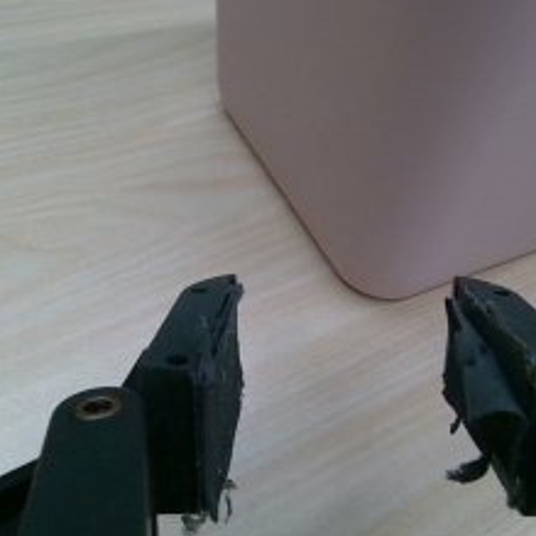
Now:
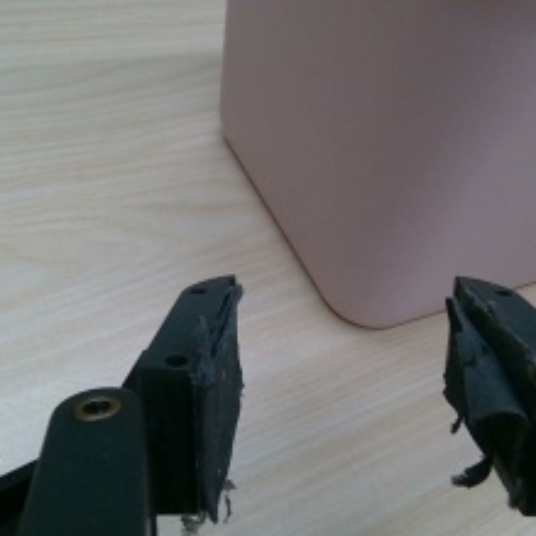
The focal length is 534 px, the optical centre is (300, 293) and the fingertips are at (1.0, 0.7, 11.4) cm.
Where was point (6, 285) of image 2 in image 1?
[6, 276]
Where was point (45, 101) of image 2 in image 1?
[38, 85]
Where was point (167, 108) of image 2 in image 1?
[164, 83]
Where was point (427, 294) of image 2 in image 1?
[440, 267]
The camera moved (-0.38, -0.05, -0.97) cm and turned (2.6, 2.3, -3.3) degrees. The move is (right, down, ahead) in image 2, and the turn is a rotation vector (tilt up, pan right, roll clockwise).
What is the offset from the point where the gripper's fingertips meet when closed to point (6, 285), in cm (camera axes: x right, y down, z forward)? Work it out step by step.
In image 1: (6, 276)
Lens distortion: small
Without the rotation = (6, 276) rotated by (-2.6, -2.3, 3.3) degrees = (-21, 282)
Parallax in x = -21 − 6 = -27 px
Pixels from centre = -21 − 300 = -321 px
Depth = (focal length × move right − pixels from centre × move ahead) / parallax = (534 × (-0.38) − (-321) × (-0.97)) / (-27) = (-202.92 − 311.37) / (-27) = -514.29 / (-27) = 19.0 cm
Right of the camera = (x − centre x) × depth / focal length = (6 − 300) × 19.0 / 534 = -10.5 cm
Down from the camera = (y − centre y) × depth / focal length = (285 − 293) × 19.0 / 534 = -0.3 cm
From the fingertips = (right, down, depth) − fingertips = (-10.5, -0.3, 19.0) − (1.0, 0.7, 11.4) = (-11.5, -1.0, 7.6) cm
Is that point where the fingertips would close? no
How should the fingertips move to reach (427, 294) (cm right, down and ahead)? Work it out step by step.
In image 1: (440, 267)
Lens distortion: small
Without the rotation = (440, 267) rotated by (-2.6, -2.3, 3.3) degrees = (418, 299)
Parallax in x = 418 − 427 = -9 px, too small to triangulate
Depth ≈ 19.5 cm
Right of the camera = (x − centre x) × depth / focal length = (427 − 300) × 19.5 / 534 = 4.6 cm
Down from the camera = (y − centre y) × depth / focal length = (294 − 293) × 19.5 / 534 = 0.0 cm
From the fingertips = (right, down, depth) − fingertips = (4.6, 0.0, 19.5) − (1.0, 0.7, 11.4) = (3.6, -0.7, 8.1) cm
Is that point where the fingertips would close? no
